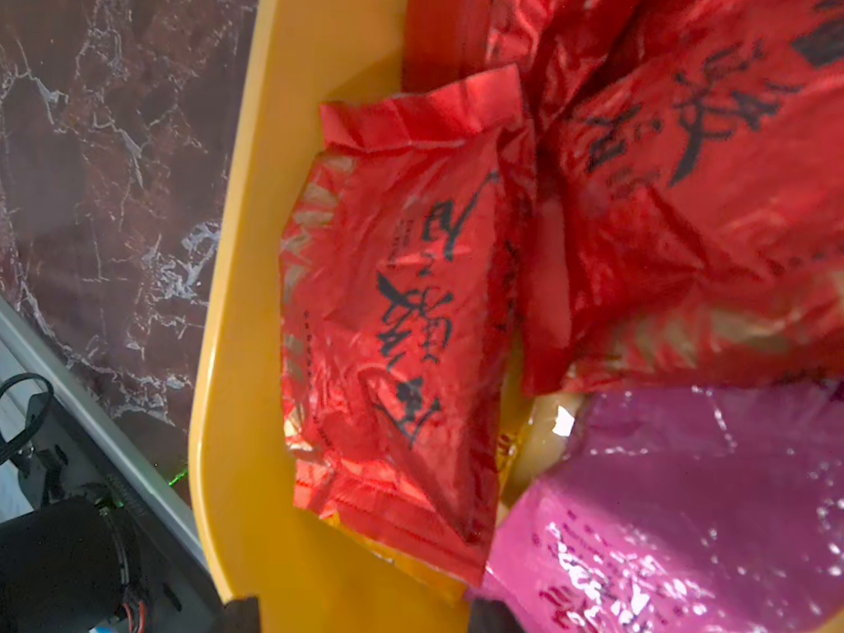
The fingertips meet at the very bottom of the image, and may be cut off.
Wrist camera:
How far laterally do the gripper fingers have to travel to be aligned with the red bag at pixel [410, 217]? Give it in centimetres.
The off-center distance of the red bag at pixel [410, 217] from the gripper centerline is 0.9 cm right.
Is the gripper going to be short of the pink bag at pixel [723, 509] even after moving 5 cm in the direction it points? Write 1 for yes and 0 for no.
0
How do I reposition the tool tip sideways and up or down so it's aimed at the pink bag at pixel [723, 509]? Give it in centimetres.
The gripper is lined up with the pink bag at pixel [723, 509] once it moves 7.1 cm right and 0.6 cm up.
Depth reading at the red bag at pixel [410, 217]? Give it in centimetres.
The distance between the lens and the red bag at pixel [410, 217] is 11.5 cm.
Which way, up or down in the wrist camera picture, should the jaws move so they point straight at the red bag at pixel [410, 217]?
In the camera picture, the jaws need to travel toward the red bag at pixel [410, 217] by going up.
